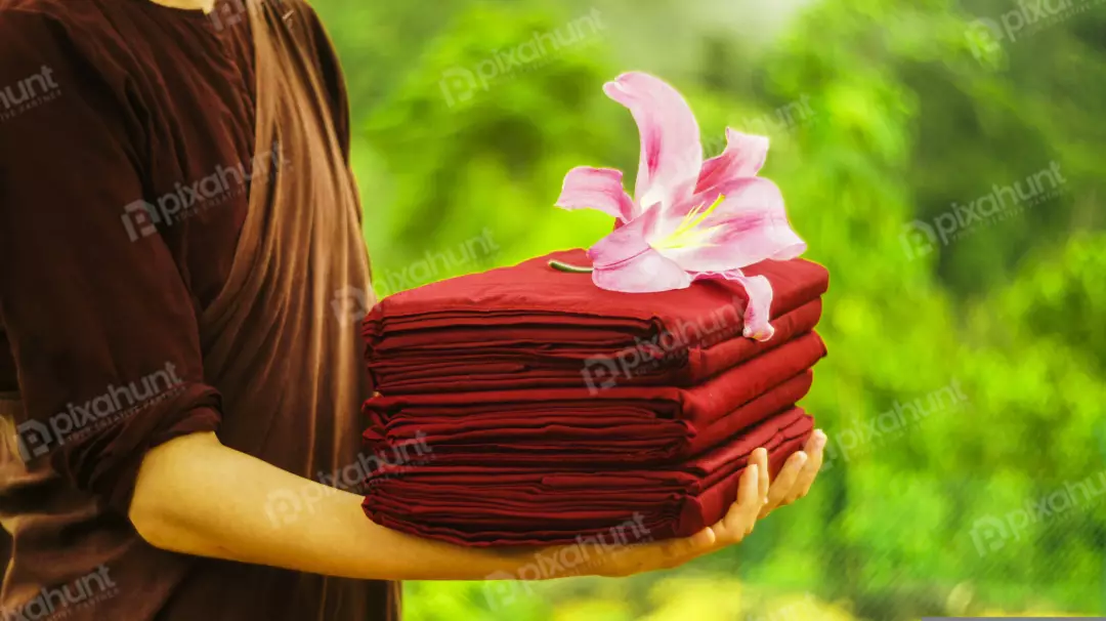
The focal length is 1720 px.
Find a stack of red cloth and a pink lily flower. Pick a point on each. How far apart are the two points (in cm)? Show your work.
Stack of red cloth: at (580, 403), depth ~ 106.4 cm
Pink lily flower: at (685, 206), depth ~ 114.9 cm
Offset across the image ~ 14.6 cm
Depth offset = 114.9 - 106.4 = 8.5 cm
Total distance = sqrt(offset across the image**2 + depth offset**2) = sqrt(14.6**2 + 8.5**2) = 16.9 cm
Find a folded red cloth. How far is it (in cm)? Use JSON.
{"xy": [576, 327], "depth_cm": 105.9}
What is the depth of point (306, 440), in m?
1.27
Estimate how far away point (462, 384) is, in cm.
108.3
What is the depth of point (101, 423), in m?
1.07
